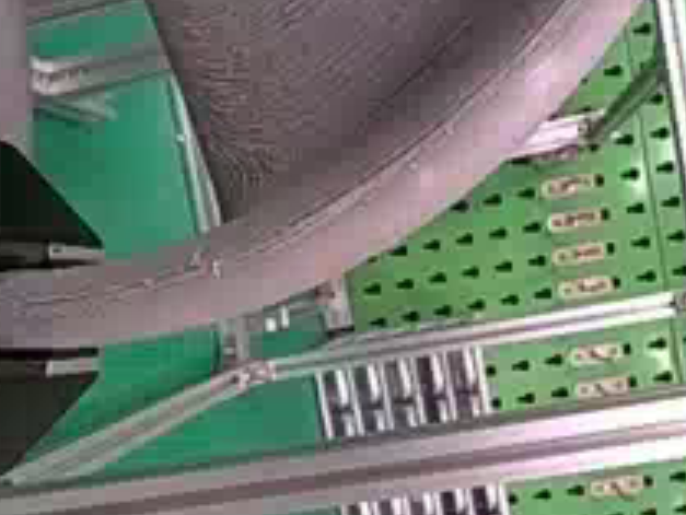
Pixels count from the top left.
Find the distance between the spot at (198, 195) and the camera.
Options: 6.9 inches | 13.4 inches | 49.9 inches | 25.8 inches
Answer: 25.8 inches
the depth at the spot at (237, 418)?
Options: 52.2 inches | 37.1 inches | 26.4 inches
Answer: 26.4 inches
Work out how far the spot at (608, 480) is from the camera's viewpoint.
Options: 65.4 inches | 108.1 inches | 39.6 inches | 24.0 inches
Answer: 39.6 inches
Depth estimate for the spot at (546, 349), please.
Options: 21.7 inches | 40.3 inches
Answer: 40.3 inches
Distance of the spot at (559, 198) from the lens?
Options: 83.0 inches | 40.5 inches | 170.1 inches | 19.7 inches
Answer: 40.5 inches
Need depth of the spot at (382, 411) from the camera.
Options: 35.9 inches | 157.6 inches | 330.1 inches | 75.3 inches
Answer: 35.9 inches
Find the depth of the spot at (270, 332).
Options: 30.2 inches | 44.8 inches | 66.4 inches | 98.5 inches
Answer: 30.2 inches
